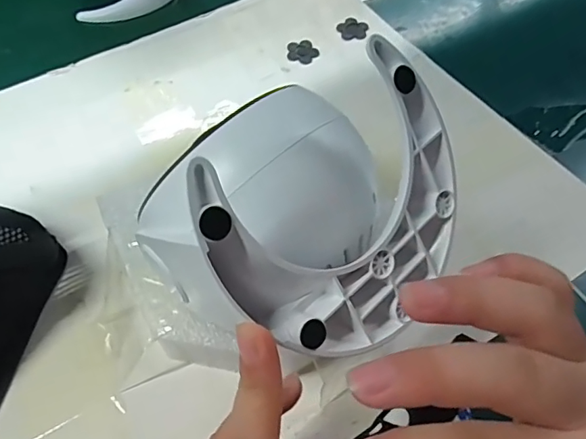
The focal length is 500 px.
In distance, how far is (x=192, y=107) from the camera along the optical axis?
14.81 inches

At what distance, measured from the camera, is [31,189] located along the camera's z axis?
334 millimetres

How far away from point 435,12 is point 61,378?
1.354 ft

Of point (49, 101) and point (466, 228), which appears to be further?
point (49, 101)

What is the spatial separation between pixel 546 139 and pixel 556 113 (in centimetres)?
3.1

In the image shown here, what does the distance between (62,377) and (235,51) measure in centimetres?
27.9

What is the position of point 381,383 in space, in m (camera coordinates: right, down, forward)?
(0.025, 0.046, 0.142)

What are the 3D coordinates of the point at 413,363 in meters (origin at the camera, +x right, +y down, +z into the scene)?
(0.034, 0.041, 0.143)

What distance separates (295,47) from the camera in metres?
0.42

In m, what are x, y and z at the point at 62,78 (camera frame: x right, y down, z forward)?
(-0.181, -0.110, 0.391)

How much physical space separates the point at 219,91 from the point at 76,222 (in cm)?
14.9

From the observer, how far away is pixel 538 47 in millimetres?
410

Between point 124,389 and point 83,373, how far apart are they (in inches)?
0.96

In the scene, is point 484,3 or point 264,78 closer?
point 264,78

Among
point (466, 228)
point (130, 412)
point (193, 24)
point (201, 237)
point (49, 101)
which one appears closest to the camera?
point (201, 237)

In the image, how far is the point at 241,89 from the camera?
392 millimetres

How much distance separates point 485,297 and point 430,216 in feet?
0.23

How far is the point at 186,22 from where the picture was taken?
0.43 meters

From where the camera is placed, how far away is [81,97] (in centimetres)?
38.1

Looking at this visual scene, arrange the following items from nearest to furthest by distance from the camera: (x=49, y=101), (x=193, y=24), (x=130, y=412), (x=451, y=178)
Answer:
(x=451, y=178) < (x=130, y=412) < (x=49, y=101) < (x=193, y=24)

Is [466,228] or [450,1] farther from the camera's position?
[450,1]

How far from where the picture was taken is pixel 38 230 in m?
0.30

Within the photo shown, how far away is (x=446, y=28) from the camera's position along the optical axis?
0.44 m
